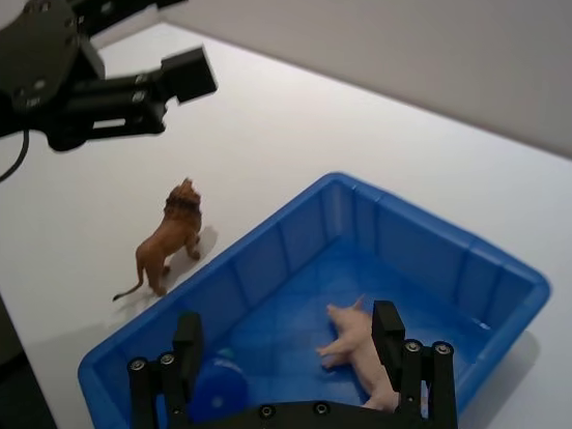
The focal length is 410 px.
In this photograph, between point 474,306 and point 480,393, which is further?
point 474,306

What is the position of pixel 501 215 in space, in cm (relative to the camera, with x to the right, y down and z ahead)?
(19.6, 0.0, 37.7)

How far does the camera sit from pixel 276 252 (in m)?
0.33

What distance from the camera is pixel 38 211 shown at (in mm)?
480

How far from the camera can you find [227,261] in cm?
29.4

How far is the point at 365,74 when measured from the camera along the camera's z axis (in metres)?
0.56

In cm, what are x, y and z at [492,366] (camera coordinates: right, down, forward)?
(10.9, 8.0, 21.7)

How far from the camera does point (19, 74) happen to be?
164 millimetres

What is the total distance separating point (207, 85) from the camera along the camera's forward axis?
0.552 feet

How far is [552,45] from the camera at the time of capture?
0.38 m

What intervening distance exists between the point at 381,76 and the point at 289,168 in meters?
0.20

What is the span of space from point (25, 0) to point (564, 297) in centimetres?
90.3

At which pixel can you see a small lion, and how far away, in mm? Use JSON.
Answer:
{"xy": [168, 240], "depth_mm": 353}

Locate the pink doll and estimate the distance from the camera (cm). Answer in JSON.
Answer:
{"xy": [360, 345], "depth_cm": 27.5}

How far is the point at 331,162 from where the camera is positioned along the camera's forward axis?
1.517 feet

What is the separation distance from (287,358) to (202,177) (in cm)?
25.0

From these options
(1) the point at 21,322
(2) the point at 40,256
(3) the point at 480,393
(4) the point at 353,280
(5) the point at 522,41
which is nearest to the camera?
(3) the point at 480,393

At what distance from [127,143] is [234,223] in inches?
9.25

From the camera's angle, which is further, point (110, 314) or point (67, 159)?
point (67, 159)

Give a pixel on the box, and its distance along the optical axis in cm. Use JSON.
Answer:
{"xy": [287, 222], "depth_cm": 32.1}
